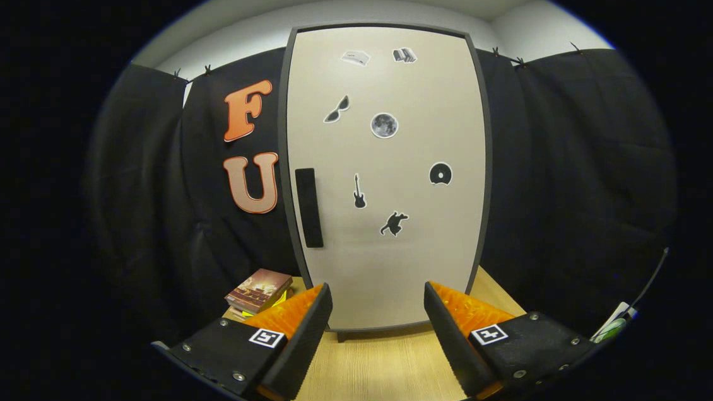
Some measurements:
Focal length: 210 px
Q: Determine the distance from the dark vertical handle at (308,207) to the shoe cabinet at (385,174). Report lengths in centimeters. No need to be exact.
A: 11
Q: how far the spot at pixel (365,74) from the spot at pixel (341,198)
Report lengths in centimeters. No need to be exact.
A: 20
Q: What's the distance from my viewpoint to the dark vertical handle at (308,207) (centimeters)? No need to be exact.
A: 27
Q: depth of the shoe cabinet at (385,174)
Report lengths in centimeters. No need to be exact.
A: 26
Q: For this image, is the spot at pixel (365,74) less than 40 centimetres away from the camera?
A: yes
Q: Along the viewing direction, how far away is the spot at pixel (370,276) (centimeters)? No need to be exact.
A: 30
